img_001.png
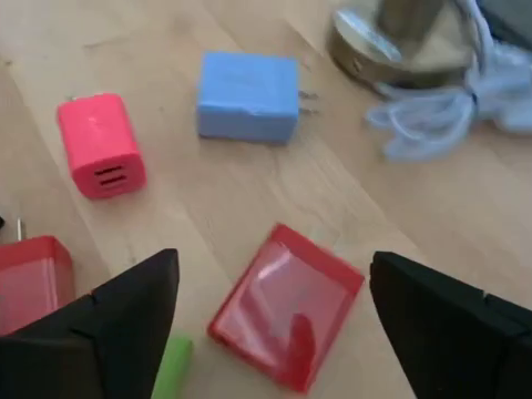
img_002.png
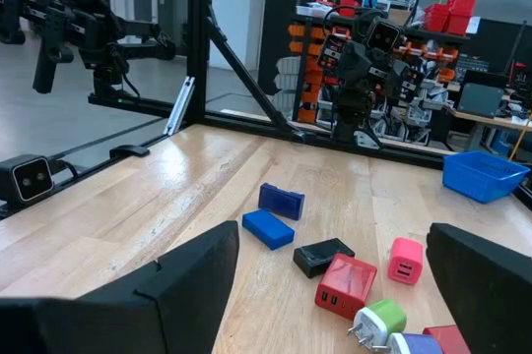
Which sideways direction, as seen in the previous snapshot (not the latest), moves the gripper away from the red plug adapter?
right

